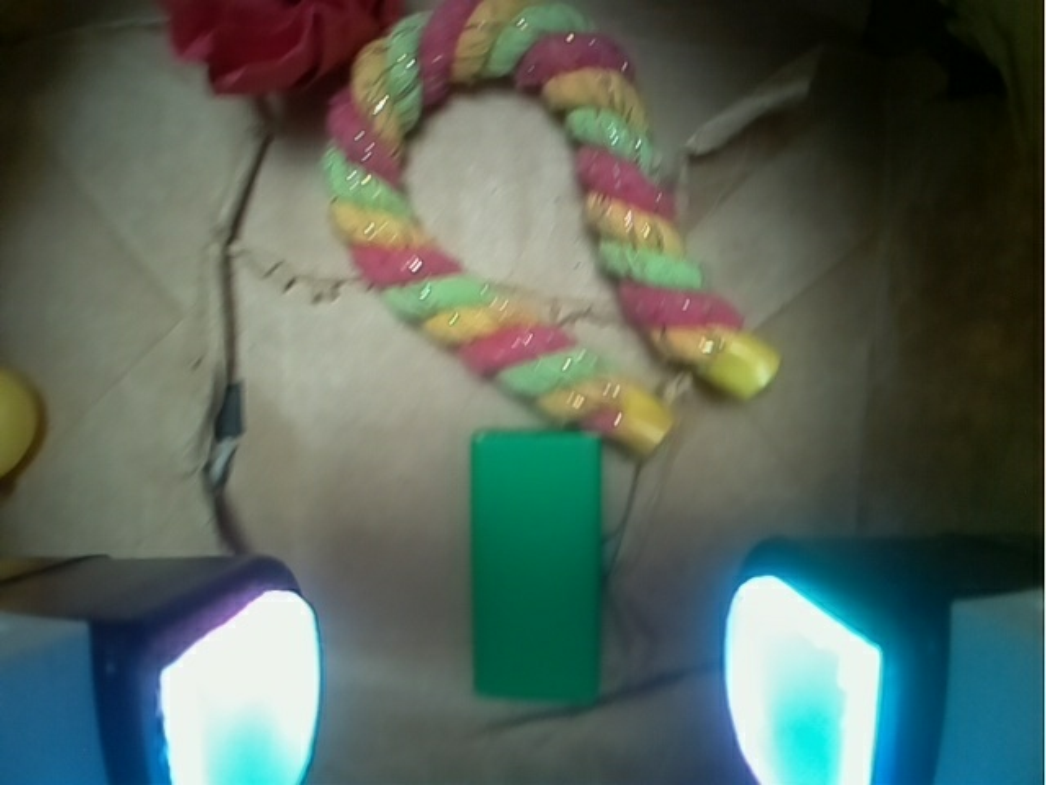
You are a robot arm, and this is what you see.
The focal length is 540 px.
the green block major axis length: 6.1 centimeters
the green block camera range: 11.9 centimeters
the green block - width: 2.9 centimeters
